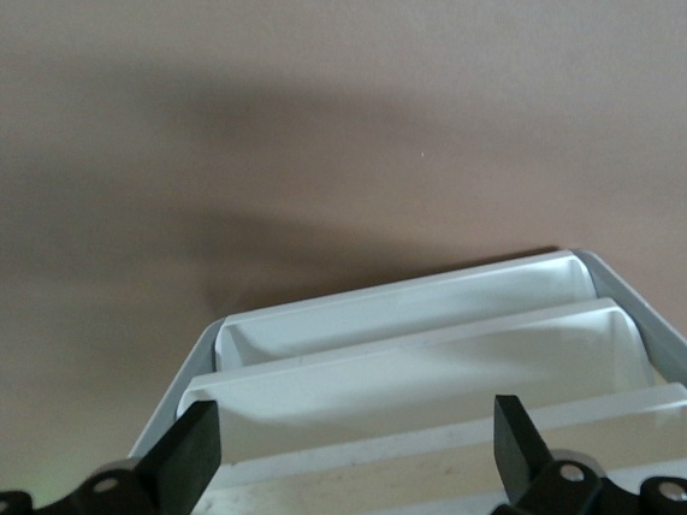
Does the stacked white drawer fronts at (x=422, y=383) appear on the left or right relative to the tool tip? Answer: My answer: right.
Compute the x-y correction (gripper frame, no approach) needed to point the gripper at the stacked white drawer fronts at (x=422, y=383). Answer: The gripper should go 1.2 in right and 1.3 in down.
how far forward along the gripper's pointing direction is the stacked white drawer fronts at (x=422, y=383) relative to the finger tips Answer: It's 4.0 in.
